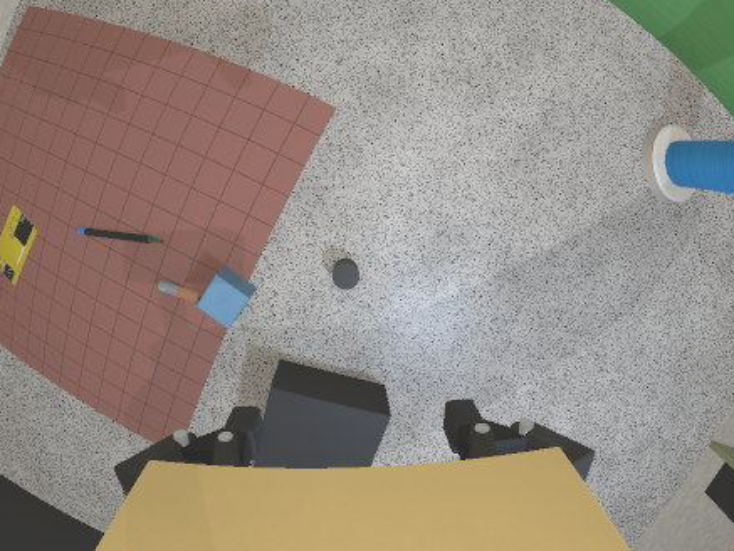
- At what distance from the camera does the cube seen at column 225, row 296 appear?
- Approximately 32.2 centimetres.
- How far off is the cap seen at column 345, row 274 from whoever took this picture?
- Approximately 33.8 centimetres.
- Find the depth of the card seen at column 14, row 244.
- Approximately 32.6 centimetres.
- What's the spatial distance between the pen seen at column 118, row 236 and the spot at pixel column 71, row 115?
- Approximately 15.1 centimetres.
